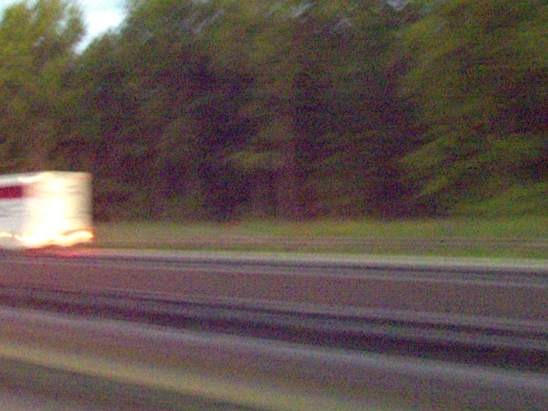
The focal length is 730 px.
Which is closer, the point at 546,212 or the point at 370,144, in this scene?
the point at 546,212

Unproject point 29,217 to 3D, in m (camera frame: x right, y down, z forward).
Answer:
(-12.02, 0.58, 35.01)

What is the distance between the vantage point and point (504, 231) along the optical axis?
3268 cm

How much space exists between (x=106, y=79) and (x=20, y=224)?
1275 inches

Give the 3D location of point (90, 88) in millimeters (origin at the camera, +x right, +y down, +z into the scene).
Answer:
(-15026, -9292, 58690)

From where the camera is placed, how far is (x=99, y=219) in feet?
117

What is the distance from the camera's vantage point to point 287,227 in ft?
156

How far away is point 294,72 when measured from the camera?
151ft

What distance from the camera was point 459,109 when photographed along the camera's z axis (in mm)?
40208

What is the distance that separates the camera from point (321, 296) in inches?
158

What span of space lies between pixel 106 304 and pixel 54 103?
54.3 m

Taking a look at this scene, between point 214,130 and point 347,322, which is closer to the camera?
point 347,322

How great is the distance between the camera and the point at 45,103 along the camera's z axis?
57.5m

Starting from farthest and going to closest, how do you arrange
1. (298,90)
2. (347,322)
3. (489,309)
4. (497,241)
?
(298,90) > (497,241) > (347,322) > (489,309)

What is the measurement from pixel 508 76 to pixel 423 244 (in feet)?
43.1

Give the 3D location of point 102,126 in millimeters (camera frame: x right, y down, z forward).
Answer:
(-15740, -7061, 66153)

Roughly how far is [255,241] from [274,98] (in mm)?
13301

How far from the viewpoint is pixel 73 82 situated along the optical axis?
60193 millimetres

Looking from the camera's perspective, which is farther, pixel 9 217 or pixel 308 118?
pixel 308 118

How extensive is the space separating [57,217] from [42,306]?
27.0 meters

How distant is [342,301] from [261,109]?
151 feet

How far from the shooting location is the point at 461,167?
4093cm

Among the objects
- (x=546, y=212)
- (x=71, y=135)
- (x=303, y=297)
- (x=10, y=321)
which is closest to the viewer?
(x=303, y=297)
